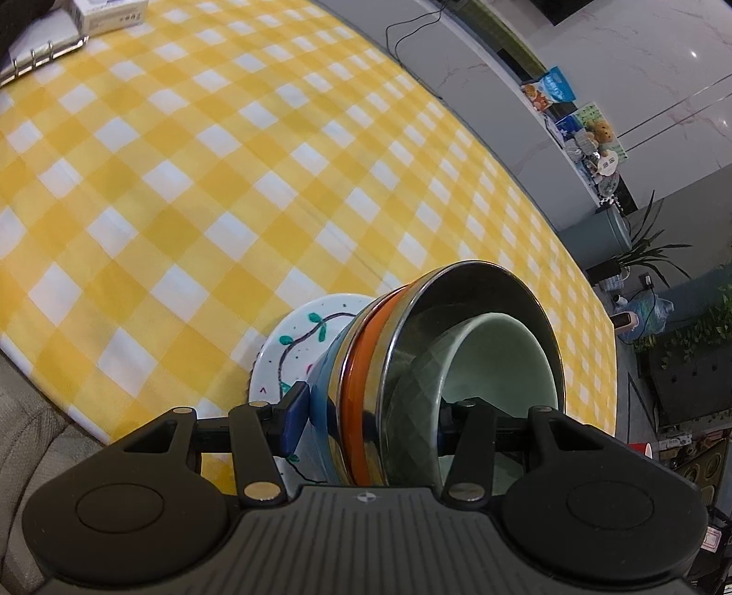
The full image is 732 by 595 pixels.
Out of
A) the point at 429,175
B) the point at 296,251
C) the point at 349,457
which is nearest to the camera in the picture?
the point at 349,457

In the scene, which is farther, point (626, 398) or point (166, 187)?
point (626, 398)

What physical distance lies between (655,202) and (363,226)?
6.996 ft

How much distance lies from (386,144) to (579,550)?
363mm

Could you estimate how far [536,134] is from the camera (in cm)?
135.9

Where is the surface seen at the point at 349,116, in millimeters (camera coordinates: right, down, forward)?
(-17, -184, 321)

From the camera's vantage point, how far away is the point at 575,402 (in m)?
0.422

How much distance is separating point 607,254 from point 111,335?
1.850 meters

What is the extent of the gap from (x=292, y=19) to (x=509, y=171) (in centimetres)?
147.5

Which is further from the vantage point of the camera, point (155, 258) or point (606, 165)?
point (606, 165)

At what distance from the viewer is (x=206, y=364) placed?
177 millimetres

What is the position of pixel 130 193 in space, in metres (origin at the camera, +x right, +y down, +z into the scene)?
(-0.148, -0.067, 0.175)

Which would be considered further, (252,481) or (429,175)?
(429,175)

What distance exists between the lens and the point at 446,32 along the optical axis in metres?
1.155

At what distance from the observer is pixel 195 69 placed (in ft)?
0.757

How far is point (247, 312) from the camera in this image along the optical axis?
0.660 ft

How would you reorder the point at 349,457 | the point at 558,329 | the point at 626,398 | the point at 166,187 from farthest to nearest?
the point at 626,398 → the point at 558,329 → the point at 166,187 → the point at 349,457

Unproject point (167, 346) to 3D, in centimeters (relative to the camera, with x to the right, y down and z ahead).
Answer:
(-10.8, 2.6, 16.6)

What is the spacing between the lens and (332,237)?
10.15 inches

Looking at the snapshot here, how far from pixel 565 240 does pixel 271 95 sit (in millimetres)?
1715

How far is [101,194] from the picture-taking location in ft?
0.534

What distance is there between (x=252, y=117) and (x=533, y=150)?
157.8cm

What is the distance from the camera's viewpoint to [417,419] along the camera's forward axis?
10.3cm
